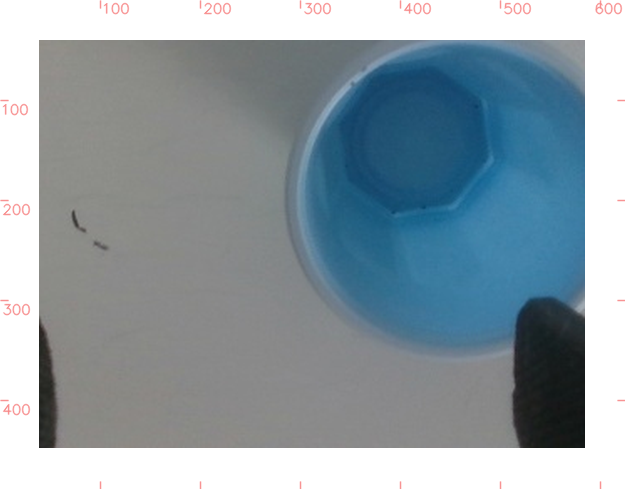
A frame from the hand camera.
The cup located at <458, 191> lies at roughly 22.9 cm from the camera.
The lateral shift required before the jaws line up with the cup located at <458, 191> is 5.4 cm to the right.
